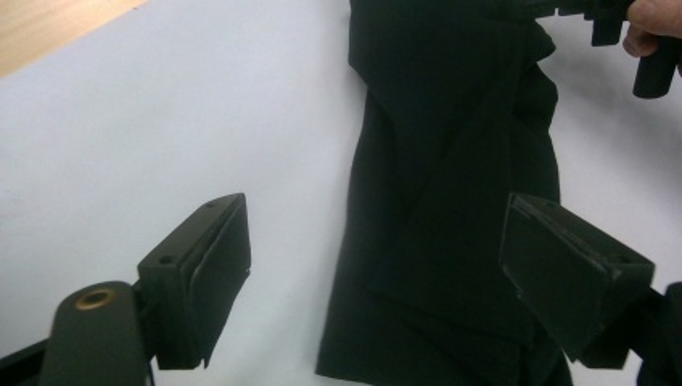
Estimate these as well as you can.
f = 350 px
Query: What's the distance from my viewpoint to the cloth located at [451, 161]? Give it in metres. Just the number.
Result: 0.246
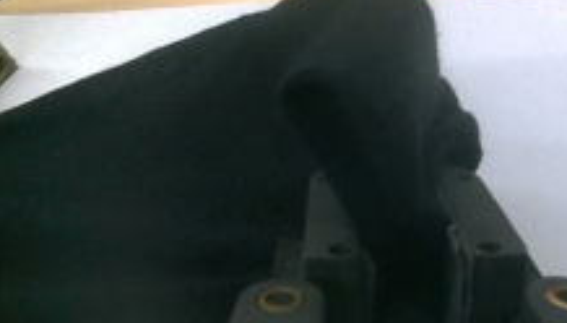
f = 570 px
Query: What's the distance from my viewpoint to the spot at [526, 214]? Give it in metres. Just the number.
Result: 0.215
